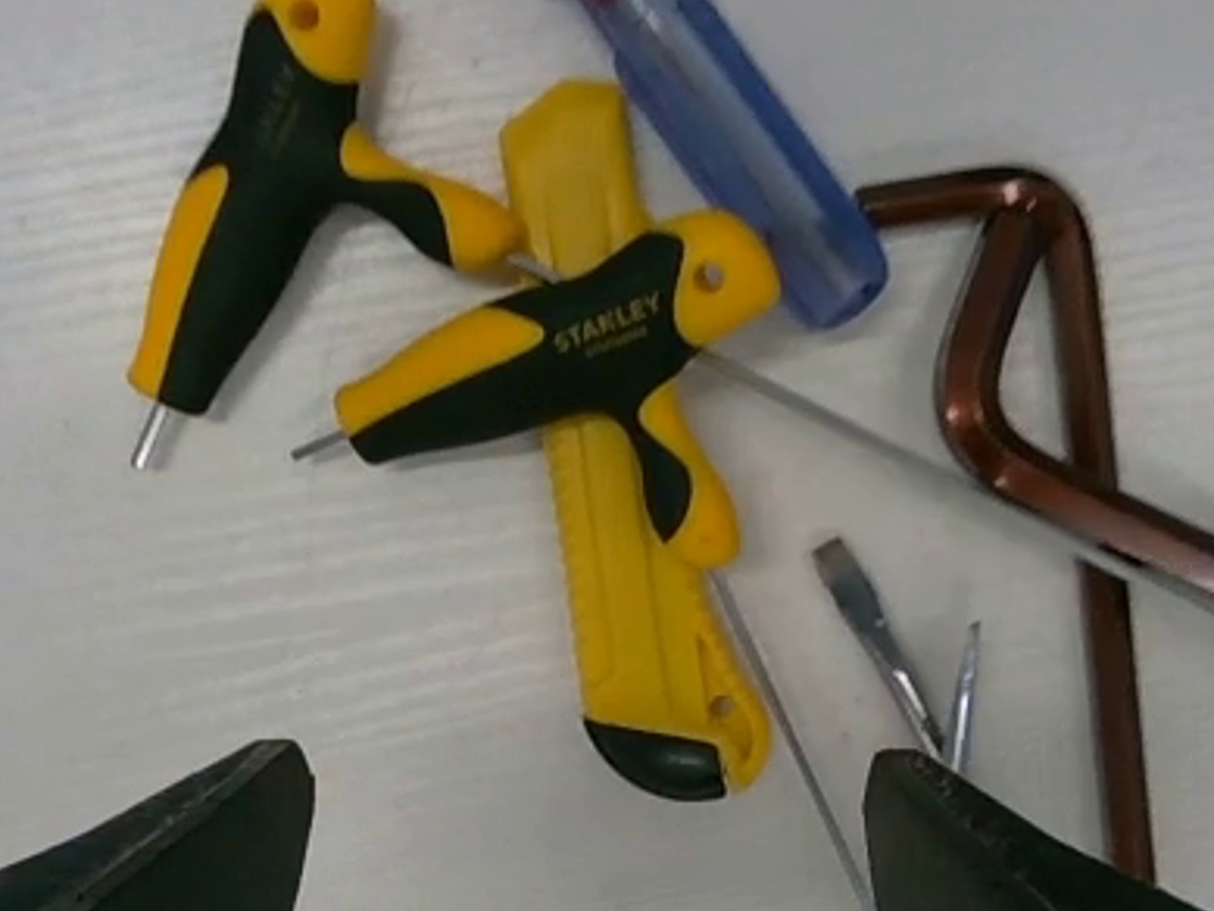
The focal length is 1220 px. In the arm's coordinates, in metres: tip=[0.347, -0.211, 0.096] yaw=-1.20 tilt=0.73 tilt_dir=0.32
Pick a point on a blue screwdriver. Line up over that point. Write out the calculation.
Blue screwdriver: pixel (706, 85)
Where the gripper would land: (585, 671)
Gap right in the picture ≈ 0.020 m
Gap up in the picture ≈ 0.098 m
Picture right, in the arm's axes = (cos(yaw), sin(yaw)) = (cos(-1.20), sin(-1.20)) = (0.362, -0.932)
Picture up, in the arm's axes = (-sin(yaw), cos(yaw)) = (0.932, 0.362)
Move = gap right × picture right + gap up × picture up = 0.020 × (0.362, -0.932) + 0.098 × (0.932, 0.362) = (0.099, 0.017) m
New position = tip + move = (0.347, -0.211) + (0.099, 0.017) = (0.446, -0.194) m
Distance to move = √(0.099² + 0.017²) = 0.100 m
Lined up already (within 0.02 m)? 0.100 ≥ 0.02, so no
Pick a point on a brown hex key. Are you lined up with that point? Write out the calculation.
Brown hex key: pixel (1081, 491)
Where the gripper would land: (585, 671)
Gap right in the picture ≈ 0.086 m
Gap up in the picture ≈ 0.032 m
Picture right, in the arm's axes = (cos(yaw), sin(yaw)) = (cos(-1.20), sin(-1.20)) = (0.362, -0.932)
Picture up, in the arm's axes = (-sin(yaw), cos(yaw)) = (0.932, 0.362)
Move = gap right × picture right + gap up × picture up = 0.086 × (0.362, -0.932) + 0.032 × (0.932, 0.362) = (0.061, -0.069) m
New position = tip + move = (0.347, -0.211) + (0.061, -0.069) = (0.408, -0.280) m
Distance to move = √(0.061² + (-0.069)²) = 0.092 m
Lined up (within 0.02 m)? 0.092 ≥ 0.02, so no
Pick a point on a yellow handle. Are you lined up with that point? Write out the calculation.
Yellow handle: pixel (613, 491)
Where the gripper would land: (585, 671)
Gap right in the picture ≈ 0.005 m
Gap up in the picture ≈ 0.031 m
Picture right, in the arm's axes = (cos(yaw), sin(yaw)) = (cos(-1.20), sin(-1.20)) = (0.362, -0.932)
Picture up, in the arm's axes = (-sin(yaw), cos(yaw)) = (0.932, 0.362)
Move = gap right × picture right + gap up × picture up = 0.005 × (0.362, -0.932) + 0.031 × (0.932, 0.362) = (0.031, 0.007) m
New position = tip + move = (0.347, -0.211) + (0.031, 0.007) = (0.378, -0.204) m
Distance to move = √(0.031² + 0.007²) = 0.032 m
Lined up (within 0.02 m)? 0.032 ≥ 0.02, so no
